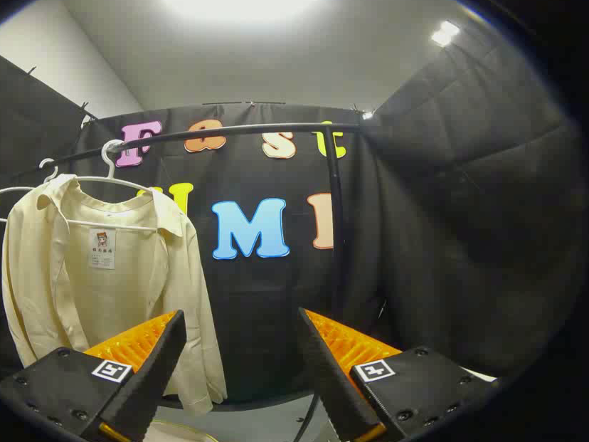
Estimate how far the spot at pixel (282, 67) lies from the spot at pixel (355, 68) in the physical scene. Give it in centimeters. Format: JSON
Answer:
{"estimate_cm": 89.2}
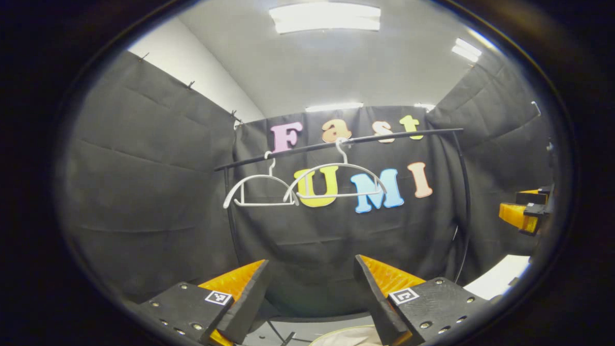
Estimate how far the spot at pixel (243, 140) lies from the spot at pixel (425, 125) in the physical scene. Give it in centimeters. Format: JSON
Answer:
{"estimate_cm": 163.6}
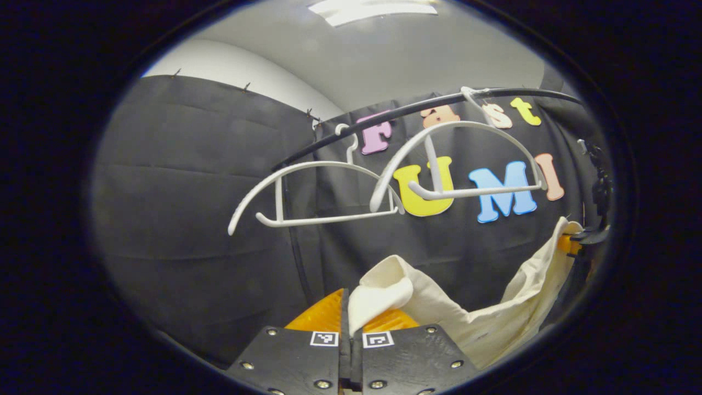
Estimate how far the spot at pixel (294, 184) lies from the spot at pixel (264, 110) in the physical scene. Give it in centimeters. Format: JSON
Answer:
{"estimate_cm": 64.2}
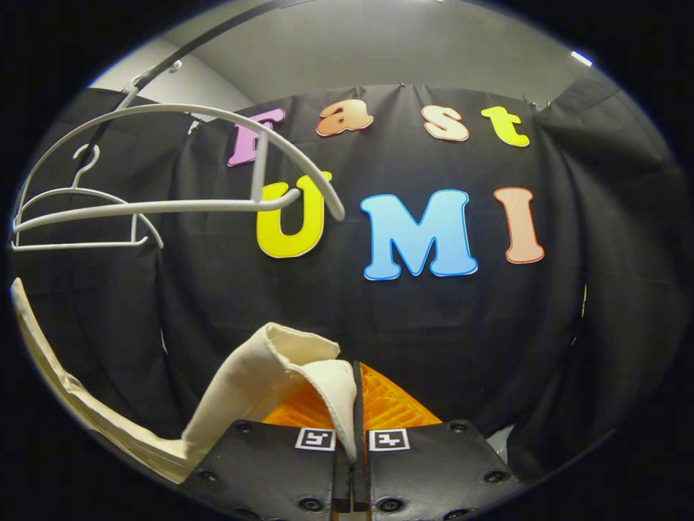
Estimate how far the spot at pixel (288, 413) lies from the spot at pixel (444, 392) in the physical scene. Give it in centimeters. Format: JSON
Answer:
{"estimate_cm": 74.9}
